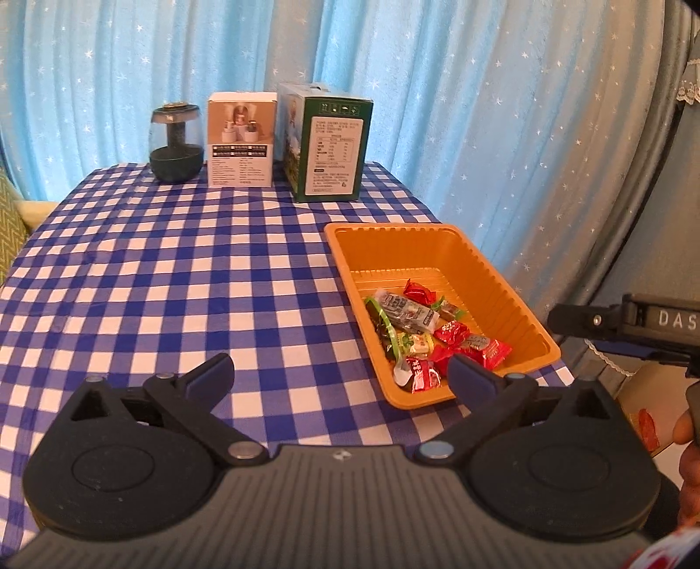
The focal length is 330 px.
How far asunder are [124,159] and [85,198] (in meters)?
0.45

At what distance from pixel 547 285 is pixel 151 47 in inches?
64.71

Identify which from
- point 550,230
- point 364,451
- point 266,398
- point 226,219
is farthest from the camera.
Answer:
point 550,230

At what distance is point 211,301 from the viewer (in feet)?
1.27

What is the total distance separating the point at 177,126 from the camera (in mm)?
580

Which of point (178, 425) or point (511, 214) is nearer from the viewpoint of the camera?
point (178, 425)

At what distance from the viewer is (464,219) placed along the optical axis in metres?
1.01

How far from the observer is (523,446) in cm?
5.5

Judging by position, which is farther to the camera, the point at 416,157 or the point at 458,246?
the point at 416,157

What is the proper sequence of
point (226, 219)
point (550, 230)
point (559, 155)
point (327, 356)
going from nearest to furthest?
point (327, 356)
point (226, 219)
point (559, 155)
point (550, 230)

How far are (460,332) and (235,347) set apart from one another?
268mm

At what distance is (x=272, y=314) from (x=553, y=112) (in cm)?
103.0

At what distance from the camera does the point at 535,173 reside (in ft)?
3.08

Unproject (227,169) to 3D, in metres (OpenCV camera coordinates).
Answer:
(-0.230, -0.219, 0.612)

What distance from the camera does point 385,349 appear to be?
1.120 feet

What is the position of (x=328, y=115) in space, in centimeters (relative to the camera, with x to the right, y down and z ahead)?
(-2.2, -28.0, 51.9)

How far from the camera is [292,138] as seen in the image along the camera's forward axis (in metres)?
0.59

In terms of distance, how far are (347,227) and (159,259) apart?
0.28 metres

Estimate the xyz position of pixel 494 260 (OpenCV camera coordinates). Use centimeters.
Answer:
(60.2, -6.5, 119.1)

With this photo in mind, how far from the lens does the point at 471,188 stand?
0.95 m

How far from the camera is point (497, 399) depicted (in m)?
0.08

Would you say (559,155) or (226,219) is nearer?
(226,219)

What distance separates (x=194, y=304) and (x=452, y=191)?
85.9cm
